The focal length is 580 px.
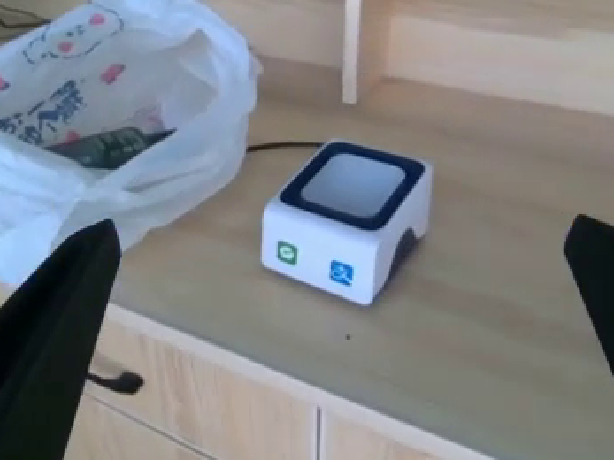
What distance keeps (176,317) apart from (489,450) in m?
0.206

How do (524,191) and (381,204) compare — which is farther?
(524,191)

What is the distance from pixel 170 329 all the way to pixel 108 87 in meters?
0.326

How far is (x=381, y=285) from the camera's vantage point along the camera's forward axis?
1.256 feet

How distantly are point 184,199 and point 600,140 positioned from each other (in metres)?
0.389

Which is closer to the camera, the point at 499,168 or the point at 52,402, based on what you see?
the point at 52,402

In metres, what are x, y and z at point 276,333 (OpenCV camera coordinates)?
(-0.019, 0.066, 0.363)

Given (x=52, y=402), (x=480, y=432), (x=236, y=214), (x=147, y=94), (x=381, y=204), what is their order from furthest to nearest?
(x=147, y=94) > (x=236, y=214) > (x=381, y=204) > (x=480, y=432) > (x=52, y=402)

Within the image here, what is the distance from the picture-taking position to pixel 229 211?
0.475 m

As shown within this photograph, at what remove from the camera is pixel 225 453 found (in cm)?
39.1

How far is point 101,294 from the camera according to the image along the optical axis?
109mm

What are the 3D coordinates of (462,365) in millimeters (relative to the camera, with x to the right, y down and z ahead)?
(91, 80, 338)

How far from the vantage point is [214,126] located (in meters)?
0.483

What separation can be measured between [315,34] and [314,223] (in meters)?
0.433

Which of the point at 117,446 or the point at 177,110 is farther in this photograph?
the point at 177,110

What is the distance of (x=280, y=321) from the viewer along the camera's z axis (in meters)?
0.372

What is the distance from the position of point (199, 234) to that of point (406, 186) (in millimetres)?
165

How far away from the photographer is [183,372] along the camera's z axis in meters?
0.361

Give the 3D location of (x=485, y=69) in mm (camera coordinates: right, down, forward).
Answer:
(196, -175, 648)

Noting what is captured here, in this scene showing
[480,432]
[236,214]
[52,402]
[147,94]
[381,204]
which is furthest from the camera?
[147,94]

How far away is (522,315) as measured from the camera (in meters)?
0.369

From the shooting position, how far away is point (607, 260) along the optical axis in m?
0.110

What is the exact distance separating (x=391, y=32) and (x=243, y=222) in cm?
34.0
